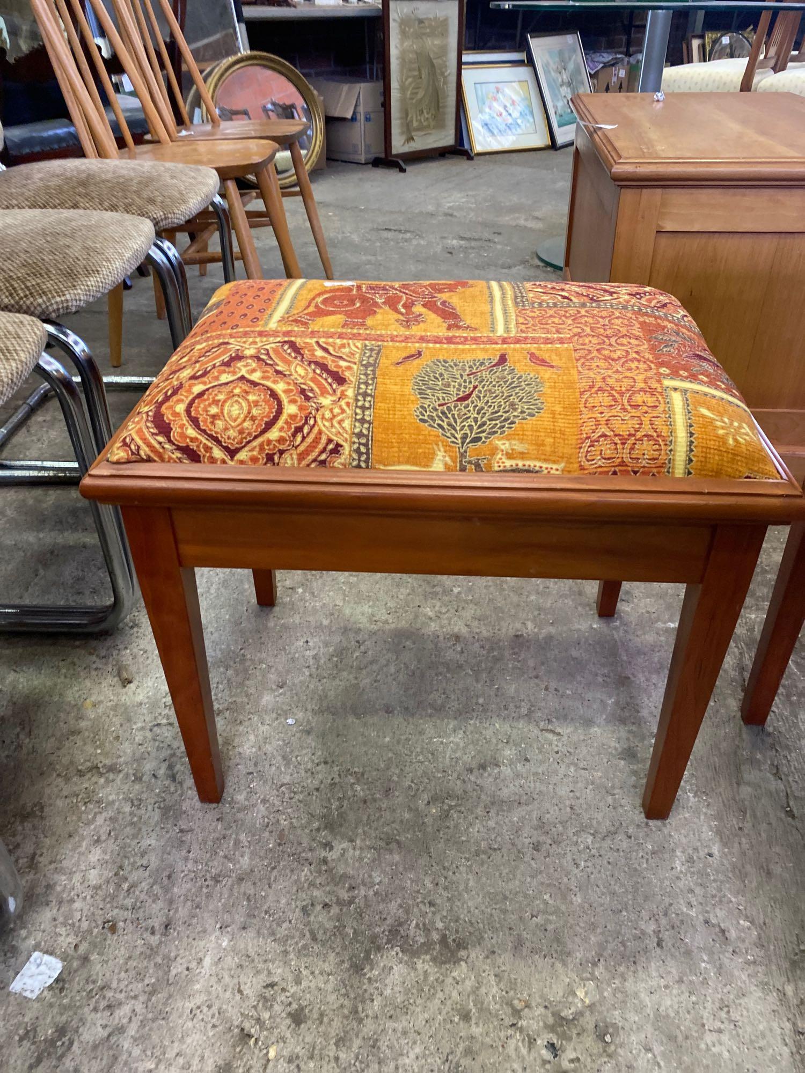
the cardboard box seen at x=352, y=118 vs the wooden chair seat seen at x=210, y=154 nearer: The wooden chair seat
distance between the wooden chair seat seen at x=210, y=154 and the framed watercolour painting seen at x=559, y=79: 2.96 m
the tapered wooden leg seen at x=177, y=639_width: 0.05 m
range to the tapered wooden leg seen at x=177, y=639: 0.98 m
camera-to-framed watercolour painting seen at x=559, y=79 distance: 4.26 m
